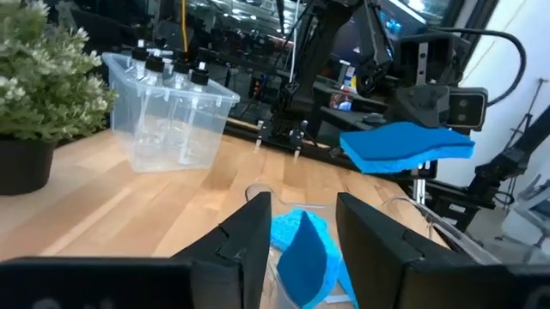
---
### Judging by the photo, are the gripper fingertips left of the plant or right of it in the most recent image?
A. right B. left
A

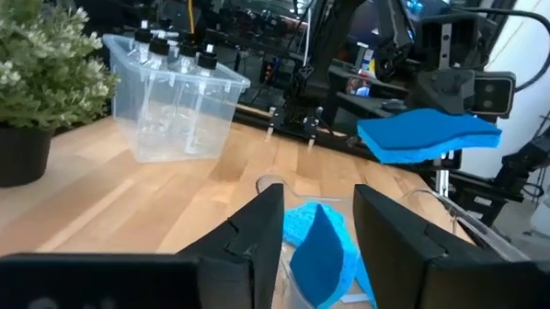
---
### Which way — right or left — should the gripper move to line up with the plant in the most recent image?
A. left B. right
A

